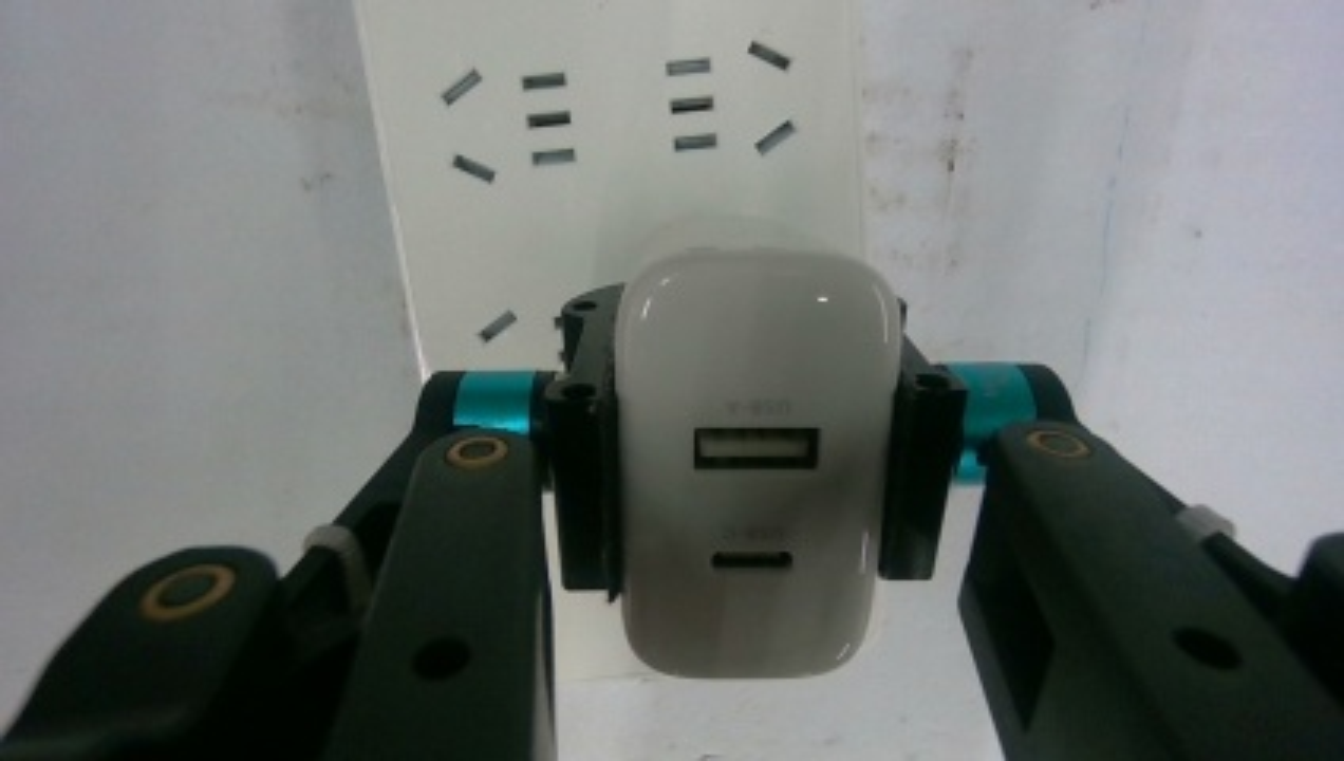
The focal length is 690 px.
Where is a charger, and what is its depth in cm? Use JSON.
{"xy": [759, 328], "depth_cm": 8.6}
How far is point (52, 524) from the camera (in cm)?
16.2
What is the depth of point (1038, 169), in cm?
15.2
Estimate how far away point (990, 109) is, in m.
0.149
